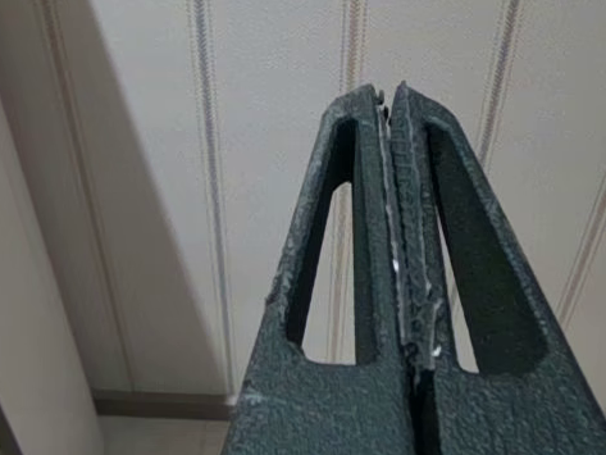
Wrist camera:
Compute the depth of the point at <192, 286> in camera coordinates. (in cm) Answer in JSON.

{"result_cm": 89.5}

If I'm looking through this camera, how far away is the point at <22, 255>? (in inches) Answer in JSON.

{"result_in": 29.0}

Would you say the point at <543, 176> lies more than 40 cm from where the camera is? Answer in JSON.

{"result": true}

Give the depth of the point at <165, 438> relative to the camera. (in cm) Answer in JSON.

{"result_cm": 104.4}

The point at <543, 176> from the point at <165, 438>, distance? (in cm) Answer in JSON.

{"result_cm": 57.5}

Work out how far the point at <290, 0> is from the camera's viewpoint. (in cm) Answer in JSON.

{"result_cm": 63.7}

